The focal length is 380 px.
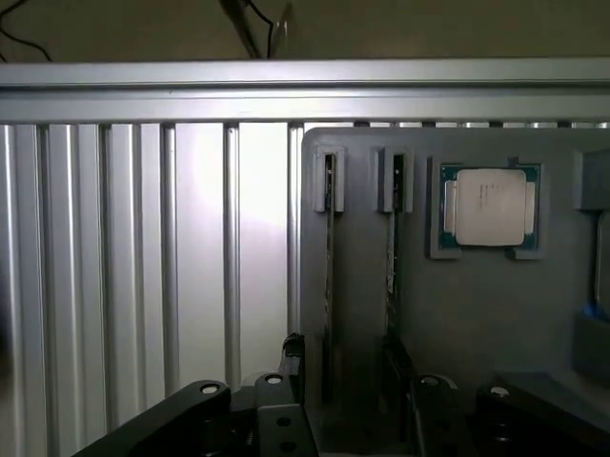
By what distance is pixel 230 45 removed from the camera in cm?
107.1

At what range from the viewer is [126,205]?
233 millimetres

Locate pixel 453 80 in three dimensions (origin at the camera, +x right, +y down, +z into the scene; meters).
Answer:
(0.088, -0.091, 0.221)

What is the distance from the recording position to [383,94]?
22.5 cm

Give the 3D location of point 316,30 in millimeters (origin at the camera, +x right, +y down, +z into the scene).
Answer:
(35, -570, 1051)

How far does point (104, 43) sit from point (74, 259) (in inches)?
43.49

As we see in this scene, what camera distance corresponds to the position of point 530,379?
0.211 meters

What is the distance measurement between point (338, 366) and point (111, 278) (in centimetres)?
15.2

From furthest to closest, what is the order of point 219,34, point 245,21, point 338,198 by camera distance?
point 219,34, point 245,21, point 338,198

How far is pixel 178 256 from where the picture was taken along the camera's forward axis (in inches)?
9.18

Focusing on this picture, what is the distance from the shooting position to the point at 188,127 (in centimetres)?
23.0

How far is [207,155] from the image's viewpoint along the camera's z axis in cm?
23.0

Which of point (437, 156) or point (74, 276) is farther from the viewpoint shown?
point (74, 276)

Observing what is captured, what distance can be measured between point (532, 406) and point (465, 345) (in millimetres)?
139

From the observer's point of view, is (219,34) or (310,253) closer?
(310,253)

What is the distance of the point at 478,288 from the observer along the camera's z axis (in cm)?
21.8

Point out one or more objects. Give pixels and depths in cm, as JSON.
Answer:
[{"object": "ram", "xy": [329, 248], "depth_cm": 20.2}, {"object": "CPU", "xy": [490, 206], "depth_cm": 20.2}]

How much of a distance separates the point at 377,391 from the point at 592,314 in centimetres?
12.9
